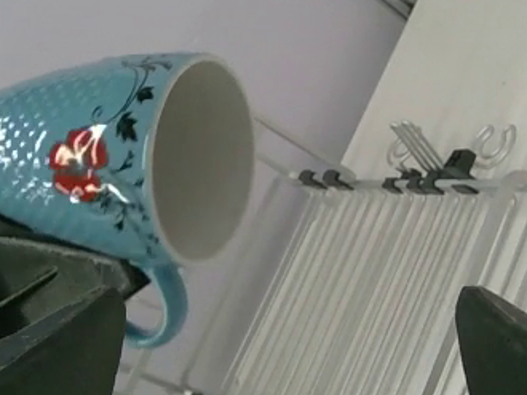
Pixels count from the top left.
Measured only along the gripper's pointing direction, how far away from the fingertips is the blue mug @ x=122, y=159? 6.7 centimetres
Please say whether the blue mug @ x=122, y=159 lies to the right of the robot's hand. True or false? false
